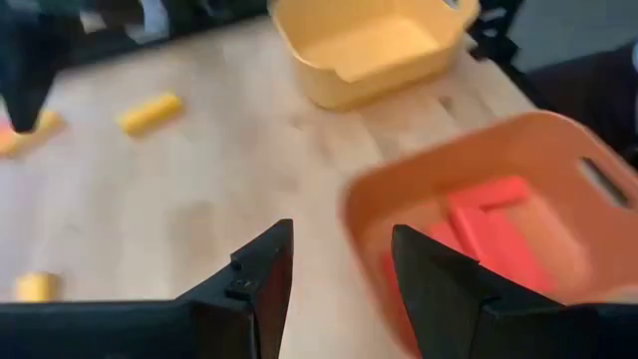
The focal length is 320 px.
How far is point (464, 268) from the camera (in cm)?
7.3
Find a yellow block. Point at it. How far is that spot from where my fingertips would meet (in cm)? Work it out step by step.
Where the fingertips would meet: pixel (351, 239), depth ≈ 11.0 cm
Yellow block: pixel (141, 120), depth ≈ 37.9 cm
Forward = object depth - fingertip depth = 37.9 - 11.0 = 26.9 cm
Right of the fingertips ≈ -22.4 cm
Down from the fingertips ≈ -9.3 cm
Total distance = √(forward² + right² + down²) = √(26.9² + (-22.4)² + (-9.3)²) = 36.2 cm
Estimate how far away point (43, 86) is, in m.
0.219
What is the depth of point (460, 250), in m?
0.273
